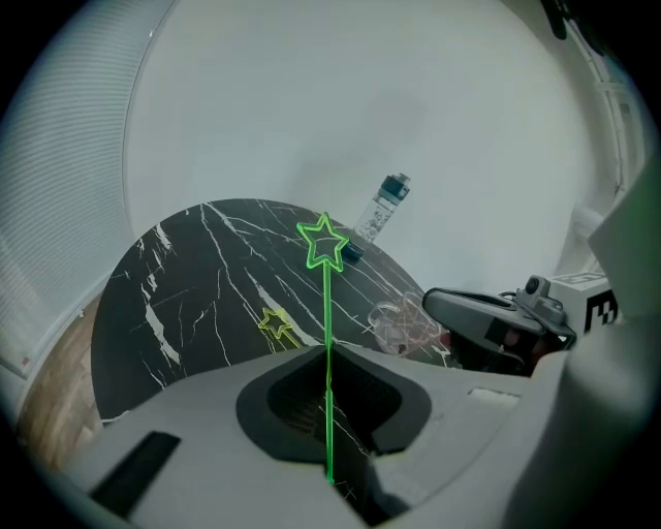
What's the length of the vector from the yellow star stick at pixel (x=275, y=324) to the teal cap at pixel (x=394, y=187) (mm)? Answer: Going straight from the yellow star stick at pixel (x=275, y=324) to the teal cap at pixel (x=394, y=187) covers 385 mm.
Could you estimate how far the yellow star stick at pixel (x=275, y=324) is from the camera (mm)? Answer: From the lens, the yellow star stick at pixel (x=275, y=324) is about 194 mm away.
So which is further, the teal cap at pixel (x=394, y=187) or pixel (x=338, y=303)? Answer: In terms of distance to the camera, between the teal cap at pixel (x=394, y=187) and pixel (x=338, y=303) the larger belongs to the teal cap at pixel (x=394, y=187).
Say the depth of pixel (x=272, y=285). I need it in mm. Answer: The photo places pixel (x=272, y=285) at a depth of 241 mm.
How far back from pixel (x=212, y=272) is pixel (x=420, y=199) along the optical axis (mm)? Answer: Pixel (x=420, y=199) sits deeper in the scene than pixel (x=212, y=272), by 448 mm.
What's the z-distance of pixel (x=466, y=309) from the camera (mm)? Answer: The depth of pixel (x=466, y=309) is 98 mm.
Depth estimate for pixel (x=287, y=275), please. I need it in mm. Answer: Seen from the camera, pixel (x=287, y=275) lies at a depth of 275 mm.
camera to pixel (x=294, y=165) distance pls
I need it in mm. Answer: Pixel (x=294, y=165) sits 593 mm from the camera.
